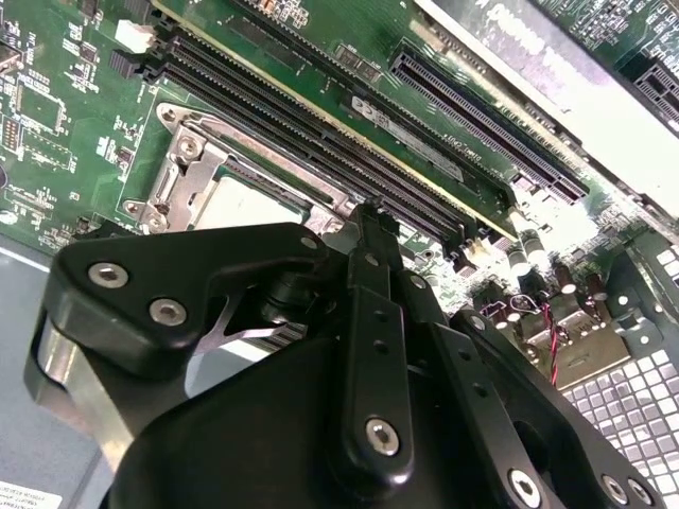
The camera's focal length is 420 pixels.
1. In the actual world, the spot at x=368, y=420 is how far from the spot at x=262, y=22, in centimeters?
12cm
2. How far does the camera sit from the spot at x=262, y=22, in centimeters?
13cm
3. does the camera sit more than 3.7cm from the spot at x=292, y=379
yes
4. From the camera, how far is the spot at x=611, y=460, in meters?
0.08m
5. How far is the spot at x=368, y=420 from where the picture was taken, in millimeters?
66mm
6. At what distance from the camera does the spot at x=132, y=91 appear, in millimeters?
157mm
